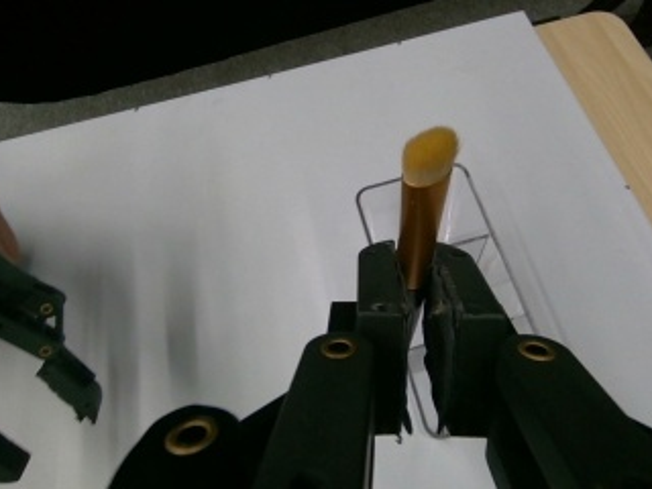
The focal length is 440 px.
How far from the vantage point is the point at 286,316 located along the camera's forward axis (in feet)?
1.043

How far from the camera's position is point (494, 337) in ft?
0.238

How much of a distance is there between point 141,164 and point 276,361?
0.212 metres

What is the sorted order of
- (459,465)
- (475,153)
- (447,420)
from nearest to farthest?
(447,420) < (459,465) < (475,153)

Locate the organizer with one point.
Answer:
[475,245]

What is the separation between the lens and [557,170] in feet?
1.090

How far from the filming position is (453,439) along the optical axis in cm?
26.8

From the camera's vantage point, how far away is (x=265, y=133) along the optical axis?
386 millimetres

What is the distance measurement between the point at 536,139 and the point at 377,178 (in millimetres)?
134

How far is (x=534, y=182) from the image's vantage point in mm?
331

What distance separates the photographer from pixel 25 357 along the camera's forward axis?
337 mm

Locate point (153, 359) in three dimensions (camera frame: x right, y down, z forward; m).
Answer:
(-0.120, 0.081, 0.321)

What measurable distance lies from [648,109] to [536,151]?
0.129 m

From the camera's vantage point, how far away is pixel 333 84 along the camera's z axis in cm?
39.8

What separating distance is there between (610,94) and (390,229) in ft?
0.807

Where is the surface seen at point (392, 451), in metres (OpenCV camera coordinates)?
(0.042, 0.129, 0.271)

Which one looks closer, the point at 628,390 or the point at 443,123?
the point at 628,390

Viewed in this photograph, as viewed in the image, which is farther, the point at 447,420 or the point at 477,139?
the point at 477,139
